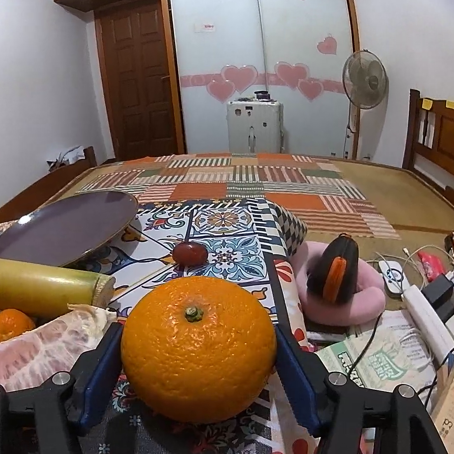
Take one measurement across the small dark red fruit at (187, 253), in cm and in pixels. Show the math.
Real size: about 2.9 cm
Edges: (171, 253), (208, 253)
Size in pixels = 208 - 171 = 37 px
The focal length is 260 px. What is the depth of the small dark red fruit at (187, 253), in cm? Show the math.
Distance = focal length * real size / size in pixels = 260 * 2.9 / 37 = 20.4 cm
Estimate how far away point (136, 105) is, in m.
2.269
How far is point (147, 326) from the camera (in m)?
0.092
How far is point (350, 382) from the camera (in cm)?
6.6
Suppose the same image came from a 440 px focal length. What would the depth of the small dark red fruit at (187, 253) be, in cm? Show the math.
Distance = focal length * real size / size in pixels = 440 * 2.9 / 37 = 34.5 cm
